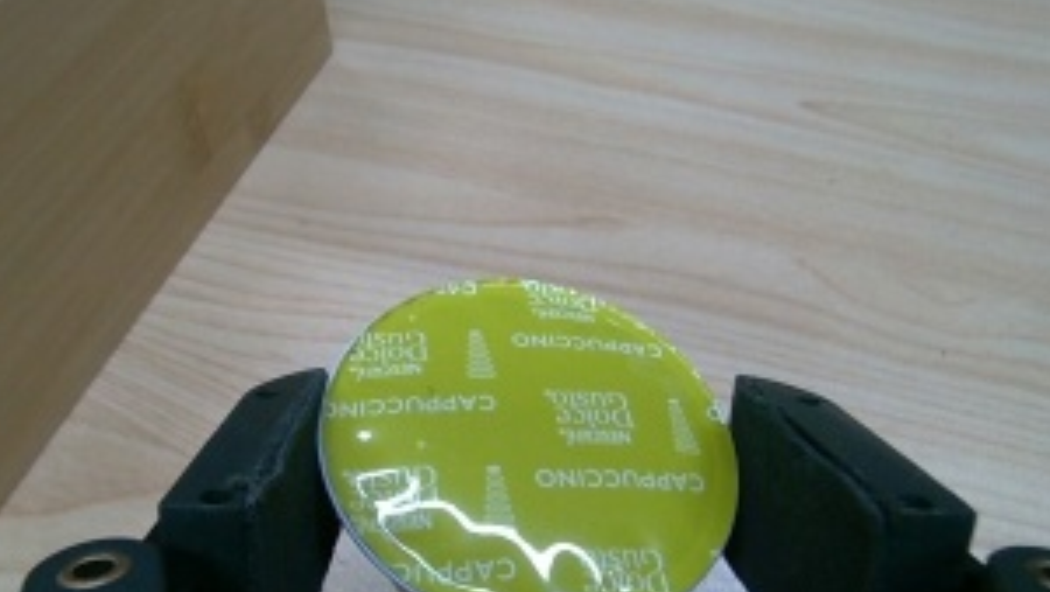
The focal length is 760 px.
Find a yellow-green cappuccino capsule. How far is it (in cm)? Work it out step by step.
Position in the image: (526, 460)
Endpoints: (323, 458), (733, 458)
Size in pixels = 733 - 323 = 410 px
Actual size ≈ 4.6 cm
Depth = focal length · actual size / size in pixels = 760 · 4.6 / 410 = 8.5 cm
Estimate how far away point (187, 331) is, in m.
0.181
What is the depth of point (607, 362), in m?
0.090
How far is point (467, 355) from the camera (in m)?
0.088
